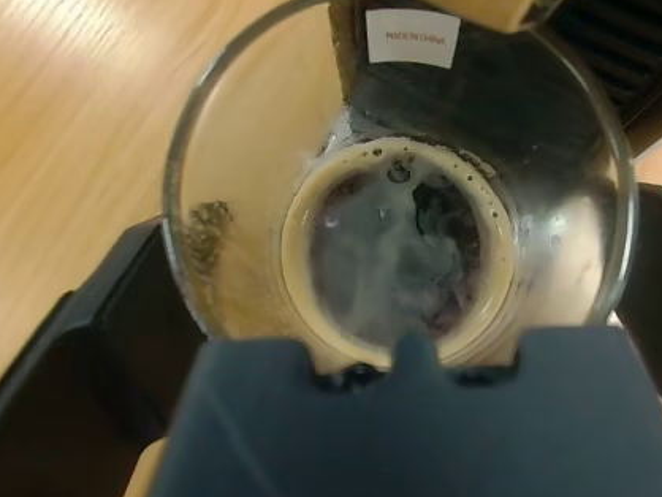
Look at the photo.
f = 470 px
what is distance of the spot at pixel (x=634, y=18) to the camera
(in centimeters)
6.9

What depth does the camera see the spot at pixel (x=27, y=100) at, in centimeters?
20.5

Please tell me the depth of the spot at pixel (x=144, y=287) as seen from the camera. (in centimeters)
9.0

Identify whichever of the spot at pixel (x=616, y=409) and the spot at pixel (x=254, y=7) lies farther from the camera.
spot at pixel (x=254, y=7)

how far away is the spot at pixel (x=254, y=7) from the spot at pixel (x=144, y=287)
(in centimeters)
15.9

